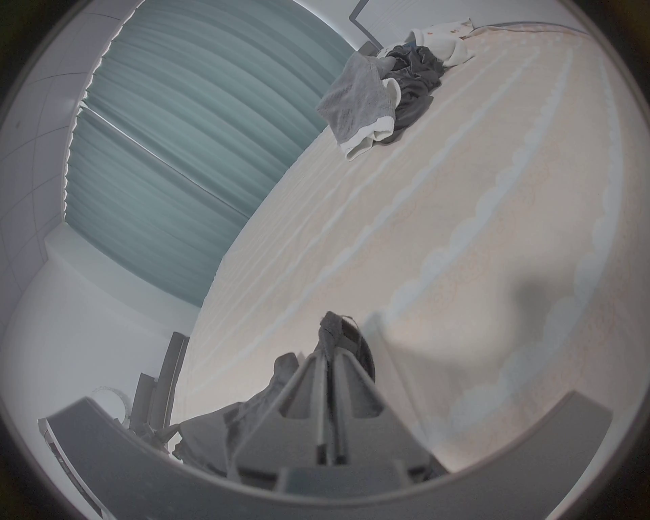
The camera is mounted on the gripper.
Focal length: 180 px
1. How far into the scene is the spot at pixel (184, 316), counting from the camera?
189.9 cm
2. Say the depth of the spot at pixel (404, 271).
12.1 cm
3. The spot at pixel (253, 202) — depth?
147.3 cm
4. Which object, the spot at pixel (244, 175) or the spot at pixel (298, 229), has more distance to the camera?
the spot at pixel (244, 175)
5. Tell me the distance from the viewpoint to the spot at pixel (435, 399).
6.6 cm
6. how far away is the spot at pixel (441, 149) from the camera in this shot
14.4 cm
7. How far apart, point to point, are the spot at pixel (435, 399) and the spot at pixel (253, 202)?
167.6 cm
